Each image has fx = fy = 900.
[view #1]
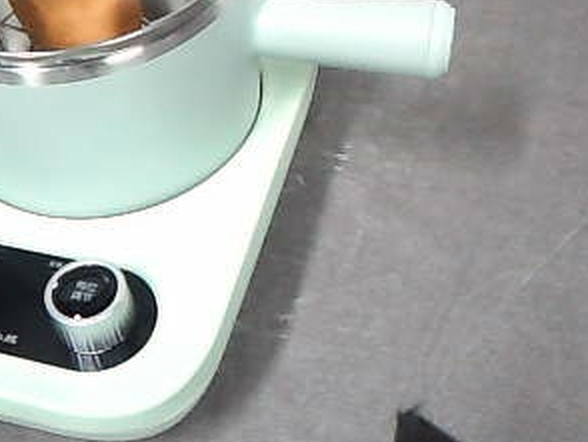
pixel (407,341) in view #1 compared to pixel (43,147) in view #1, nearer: pixel (43,147) in view #1
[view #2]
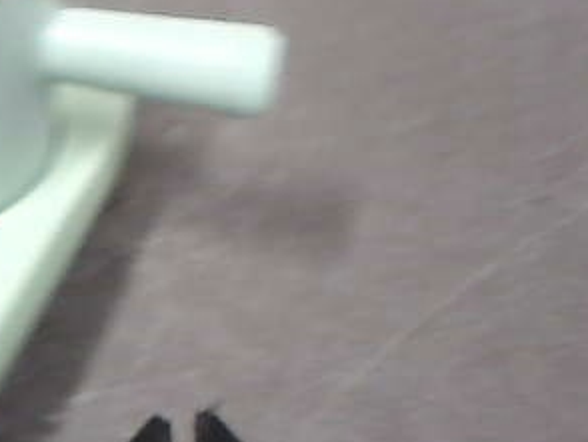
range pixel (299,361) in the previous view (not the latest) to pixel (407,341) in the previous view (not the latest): 5cm
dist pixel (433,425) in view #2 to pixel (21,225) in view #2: 17cm
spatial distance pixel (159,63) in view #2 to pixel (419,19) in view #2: 36cm
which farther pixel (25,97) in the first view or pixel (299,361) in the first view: pixel (299,361) in the first view
